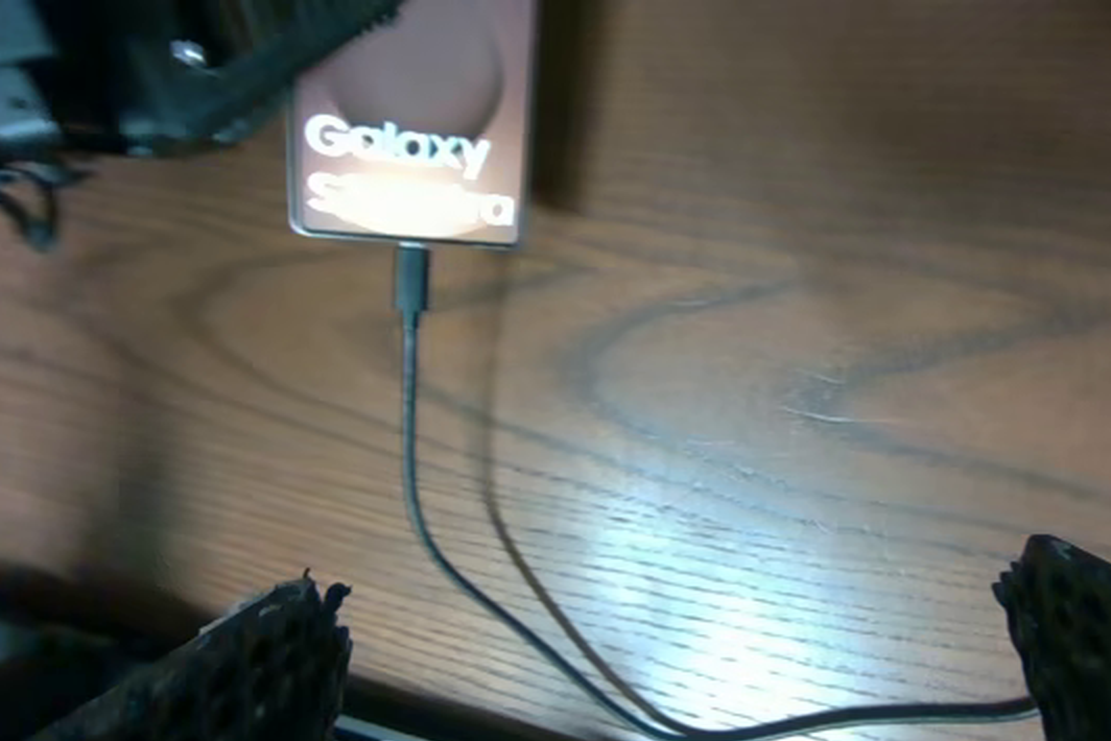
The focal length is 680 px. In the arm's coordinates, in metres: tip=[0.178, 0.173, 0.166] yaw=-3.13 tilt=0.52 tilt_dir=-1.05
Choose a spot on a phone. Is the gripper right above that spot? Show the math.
Phone: at (410, 113)
Spot straight below the gripper: (770, 472)
Gap right in the image: about -0.113 m
Gap up in the image: about 0.124 m
Image right, in the arm's axes = (cos(yaw), sin(yaw)) = (cos(-3.13), sin(-3.13)) = (-1.000, -0.012)
Image up, in the arm's axes = (-sin(yaw), cos(yaw)) = (0.012, -1.000)
Move = gap right * image right + gap up * image up = -0.113 * (-1.000, -0.012) + 0.124 * (0.012, -1.000) = (0.114, -0.123) m
Goal = tip + move = (0.178, 0.173) + (0.114, -0.123) = (0.292, 0.050) m
Length of the move = sqrt(0.114^2 + (-0.123)^2) = 0.168 m
Lined up (within 0.02 m)? 0.168 >= 0.02, so no
